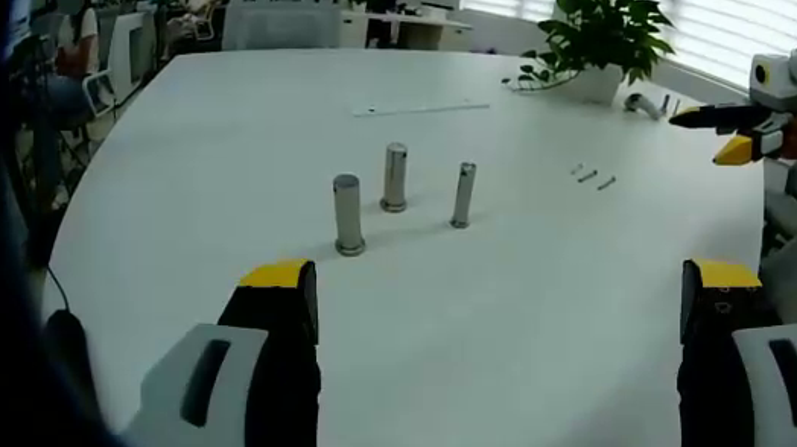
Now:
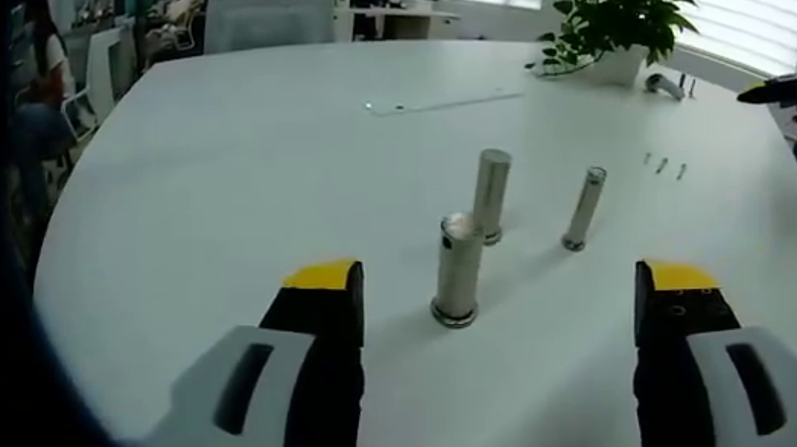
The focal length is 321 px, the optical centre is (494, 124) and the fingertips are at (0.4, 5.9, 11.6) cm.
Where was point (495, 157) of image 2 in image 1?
[397, 149]
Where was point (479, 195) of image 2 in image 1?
[386, 176]
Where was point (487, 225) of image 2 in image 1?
[392, 197]
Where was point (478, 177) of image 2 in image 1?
[385, 163]
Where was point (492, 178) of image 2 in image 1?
[393, 162]
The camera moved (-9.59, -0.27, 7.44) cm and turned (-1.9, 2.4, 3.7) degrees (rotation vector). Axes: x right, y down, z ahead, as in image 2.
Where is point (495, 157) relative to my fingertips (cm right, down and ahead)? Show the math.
In image 1: (397, 149)
Lens distortion: small
With the camera's turn undone = (397, 149) rotated by (1.9, -2.4, -3.7) degrees = (384, 145)
Disparity in x = 384 - 495 = -111 px
Pixels from centre = 384 - 494 = -110 px
Depth = (focal length · move right - pixels from centre · move ahead) / disparity = (321 · (-9.59) - (-110) · 7.44) / (-111) = (-3078.39 - (-818.4)) / (-111) = -2259.99 / (-111) = 20.4 cm
Right of the camera = (x - centre x) · depth / focal length = (495 - 494) · 20.4 / 321 = 0.1 cm
Down from the camera = (y - centre y) · depth / focal length = (157 - 124) · 20.4 / 321 = 2.1 cm
Offset = (right, down, depth) - fingertips = (0.1, 2.1, 20.4) - (0.4, 5.9, 11.6) = (-0.3, -3.8, 8.8) cm
Would closing now pinch that exact spot? no
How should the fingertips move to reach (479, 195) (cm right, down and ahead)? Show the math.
In image 1: (386, 176)
Lens distortion: small
With the camera's turn undone = (386, 176) rotated by (1.9, -2.4, -3.7) degrees = (375, 173)
Disparity in x = 375 - 479 = -104 px
Pixels from centre = 375 - 494 = -119 px
Depth = (focal length · move right - pixels from centre · move ahead) / disparity = (321 · (-9.59) - (-119) · 7.44) / (-104) = (-3078.39 - (-885.36)) / (-104) = -2193.03 / (-104) = 21.1 cm
Right of the camera = (x - centre x) · depth / focal length = (479 - 494) · 21.1 / 321 = -1.0 cm
Down from the camera = (y - centre y) · depth / focal length = (195 - 124) · 21.1 / 321 = 4.7 cm
Offset = (right, down, depth) - fingertips = (-1.0, 4.7, 21.1) - (0.4, 5.9, 11.6) = (-1.4, -1.2, 9.5) cm
Would closing now pinch that exact spot? no
